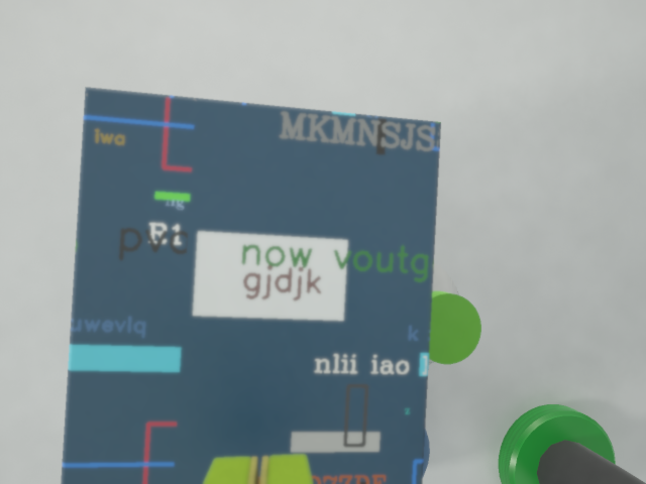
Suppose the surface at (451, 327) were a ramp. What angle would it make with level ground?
roughly 0°
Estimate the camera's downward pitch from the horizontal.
roughly 80°
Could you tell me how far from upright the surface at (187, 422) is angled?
roughly 90°
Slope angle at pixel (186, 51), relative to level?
roughly 0°
